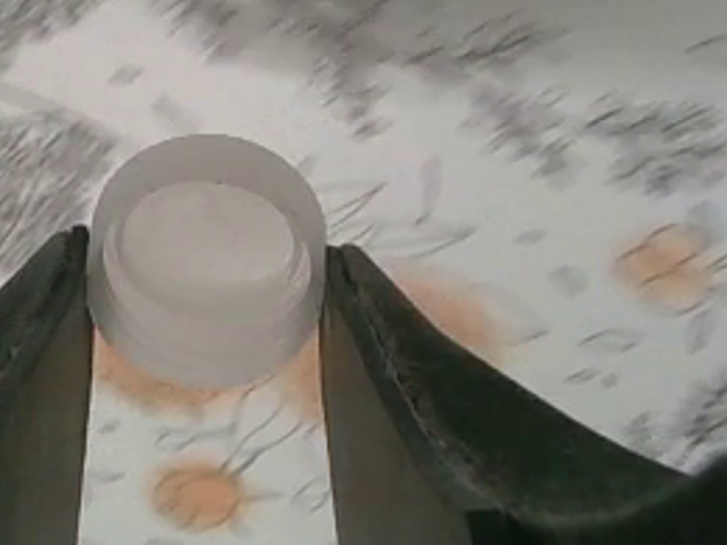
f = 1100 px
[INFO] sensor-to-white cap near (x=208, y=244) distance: 138 mm
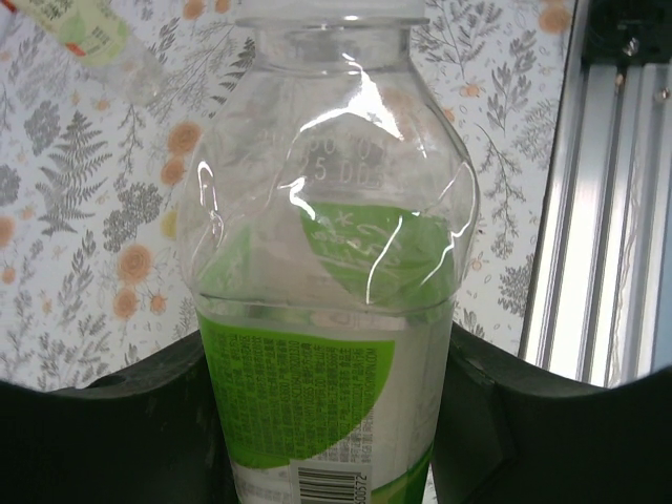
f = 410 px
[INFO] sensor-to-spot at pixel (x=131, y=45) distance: 421 mm
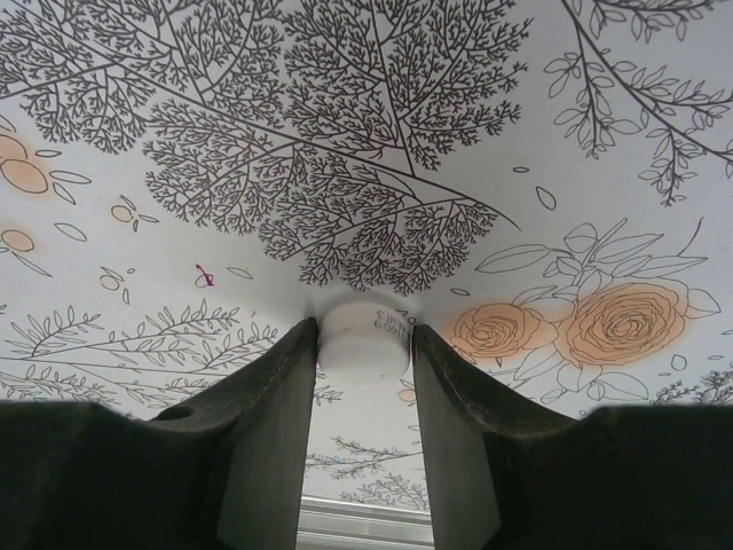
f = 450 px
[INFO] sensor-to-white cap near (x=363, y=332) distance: 136 mm
